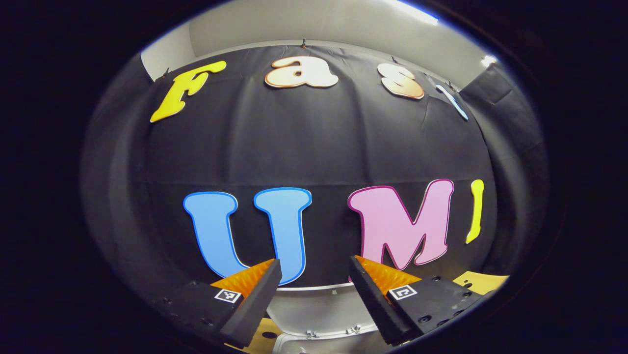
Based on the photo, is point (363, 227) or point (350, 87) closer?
point (363, 227)

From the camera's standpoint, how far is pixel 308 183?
0.337m

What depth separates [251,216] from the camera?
320 millimetres

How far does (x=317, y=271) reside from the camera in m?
0.323

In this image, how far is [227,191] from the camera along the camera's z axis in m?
0.320

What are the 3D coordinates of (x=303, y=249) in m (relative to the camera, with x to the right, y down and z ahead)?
(-0.025, 0.172, 0.321)

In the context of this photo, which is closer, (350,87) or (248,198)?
(248,198)

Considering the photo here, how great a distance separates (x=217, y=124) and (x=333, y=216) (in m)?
0.397

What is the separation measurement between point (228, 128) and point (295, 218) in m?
0.300

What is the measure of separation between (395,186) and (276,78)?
1.609 ft

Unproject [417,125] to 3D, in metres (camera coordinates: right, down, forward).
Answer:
(0.323, -0.201, 0.381)

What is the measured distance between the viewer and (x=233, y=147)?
330 mm

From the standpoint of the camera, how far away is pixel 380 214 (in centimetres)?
33.9

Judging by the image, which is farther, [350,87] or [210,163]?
[350,87]

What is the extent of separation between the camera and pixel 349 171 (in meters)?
0.349

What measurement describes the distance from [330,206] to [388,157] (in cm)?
20.1

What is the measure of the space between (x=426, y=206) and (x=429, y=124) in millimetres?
307

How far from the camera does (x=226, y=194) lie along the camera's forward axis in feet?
1.028

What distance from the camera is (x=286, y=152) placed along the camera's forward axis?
0.342 metres

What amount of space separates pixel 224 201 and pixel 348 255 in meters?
0.323

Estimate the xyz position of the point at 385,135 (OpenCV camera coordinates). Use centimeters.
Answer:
(18.7, -13.8, 36.7)
